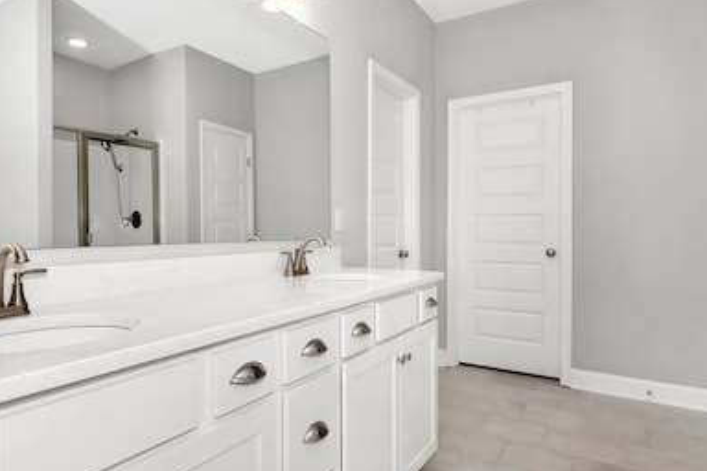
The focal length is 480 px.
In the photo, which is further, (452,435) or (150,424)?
(452,435)

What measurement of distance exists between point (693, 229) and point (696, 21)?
1214 millimetres

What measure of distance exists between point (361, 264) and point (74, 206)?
68.6 inches

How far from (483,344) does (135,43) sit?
326cm

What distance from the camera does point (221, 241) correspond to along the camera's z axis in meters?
1.71

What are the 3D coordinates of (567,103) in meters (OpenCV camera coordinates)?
(1.38, -0.87, 3.47)

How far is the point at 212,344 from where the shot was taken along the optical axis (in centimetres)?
91

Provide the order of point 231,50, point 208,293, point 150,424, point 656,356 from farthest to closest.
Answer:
point 656,356
point 231,50
point 208,293
point 150,424

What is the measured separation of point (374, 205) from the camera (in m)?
2.96

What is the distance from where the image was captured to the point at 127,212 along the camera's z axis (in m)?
1.33

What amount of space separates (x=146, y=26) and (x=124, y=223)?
61 centimetres

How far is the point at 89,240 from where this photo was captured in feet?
4.01

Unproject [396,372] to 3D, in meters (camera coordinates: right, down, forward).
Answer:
(0.14, 0.48, 1.73)

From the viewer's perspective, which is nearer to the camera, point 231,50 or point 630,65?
point 231,50

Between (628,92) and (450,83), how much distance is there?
1.13 metres

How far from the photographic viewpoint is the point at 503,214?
3731 millimetres

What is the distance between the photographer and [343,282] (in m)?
1.87

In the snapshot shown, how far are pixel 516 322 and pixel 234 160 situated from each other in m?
2.68

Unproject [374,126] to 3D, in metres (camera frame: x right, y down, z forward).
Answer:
(0.10, -0.66, 2.97)

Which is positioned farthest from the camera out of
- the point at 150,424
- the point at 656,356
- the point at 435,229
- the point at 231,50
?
the point at 435,229

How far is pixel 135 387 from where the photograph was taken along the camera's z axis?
0.74 m

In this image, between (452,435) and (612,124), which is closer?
(452,435)

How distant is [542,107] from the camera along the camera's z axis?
3595 millimetres
